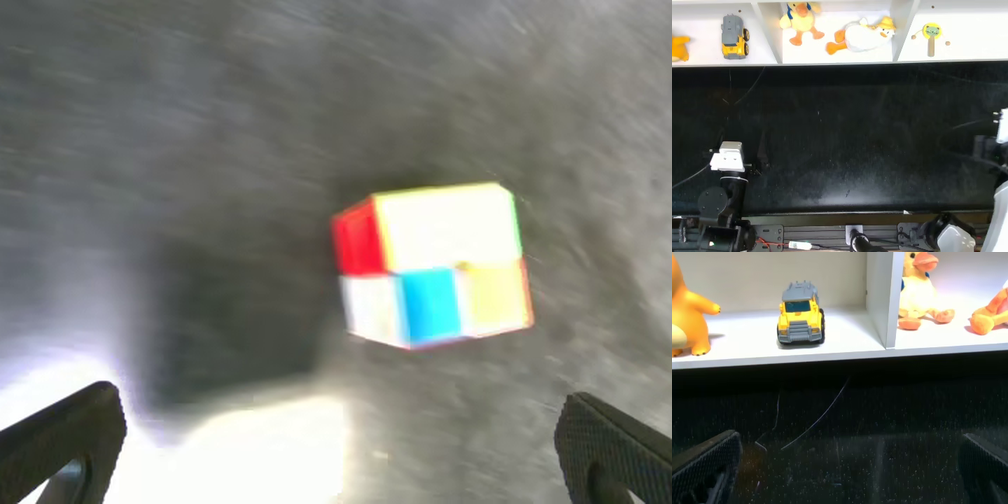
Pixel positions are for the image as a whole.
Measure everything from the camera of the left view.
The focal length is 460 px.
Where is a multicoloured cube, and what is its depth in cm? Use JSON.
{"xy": [432, 266], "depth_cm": 15.6}
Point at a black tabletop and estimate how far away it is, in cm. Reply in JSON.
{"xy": [105, 167], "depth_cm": 17.6}
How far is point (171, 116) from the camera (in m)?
0.18
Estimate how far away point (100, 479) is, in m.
0.09
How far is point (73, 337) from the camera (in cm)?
16.8
